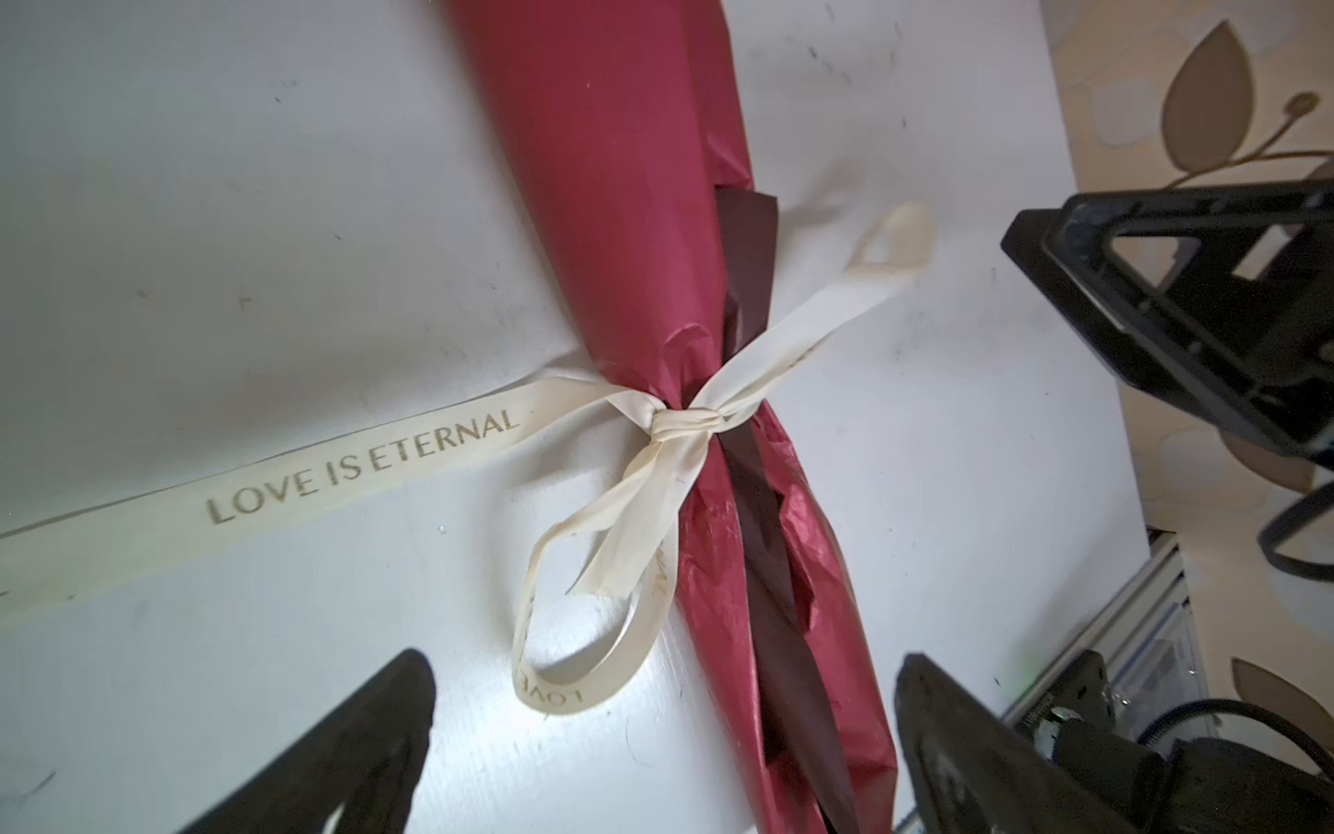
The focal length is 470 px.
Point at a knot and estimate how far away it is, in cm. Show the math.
Position in the image: (674, 421)
Opposite edges: (650, 427), (723, 416)
Size in the image = sqrt((723 - 650)^2 + (427 - 416)^2) = 74 px
Real size ≈ 3.4 cm
Depth = focal length * real size / size in the image = 470 * 3.4 / 74 = 21.6 cm
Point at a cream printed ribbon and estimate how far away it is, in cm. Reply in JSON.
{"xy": [155, 531], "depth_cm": 16.6}
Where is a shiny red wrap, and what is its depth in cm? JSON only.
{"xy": [641, 276], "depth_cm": 19.6}
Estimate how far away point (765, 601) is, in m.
0.222
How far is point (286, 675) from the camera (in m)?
0.180
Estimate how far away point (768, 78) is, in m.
0.298
